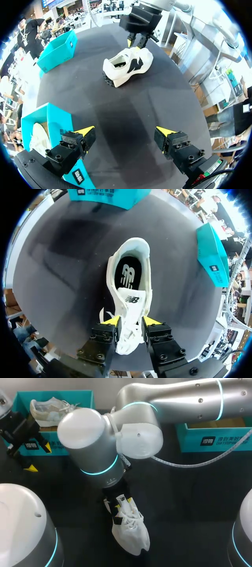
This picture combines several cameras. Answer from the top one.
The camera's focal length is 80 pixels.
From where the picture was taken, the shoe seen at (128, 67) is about 31.1 cm away.
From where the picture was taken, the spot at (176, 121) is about 30.0 cm away.
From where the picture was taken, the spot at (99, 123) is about 29.8 cm away.
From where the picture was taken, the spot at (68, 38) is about 37.6 cm away.
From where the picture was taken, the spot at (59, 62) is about 43.0 cm away.
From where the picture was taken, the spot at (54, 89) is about 36.0 cm away.
